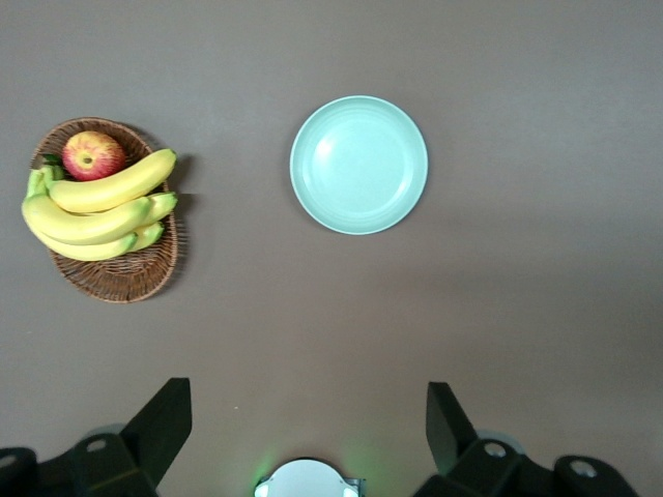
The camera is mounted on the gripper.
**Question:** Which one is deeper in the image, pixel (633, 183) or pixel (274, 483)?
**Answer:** It's pixel (274, 483).

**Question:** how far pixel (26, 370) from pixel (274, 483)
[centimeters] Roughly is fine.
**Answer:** Just about 48 cm.

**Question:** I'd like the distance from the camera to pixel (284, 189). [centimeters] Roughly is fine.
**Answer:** Roughly 62 cm.

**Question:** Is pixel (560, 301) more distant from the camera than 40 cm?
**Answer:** Yes

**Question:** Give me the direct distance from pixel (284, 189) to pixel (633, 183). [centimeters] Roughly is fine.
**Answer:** The distance is about 53 cm.

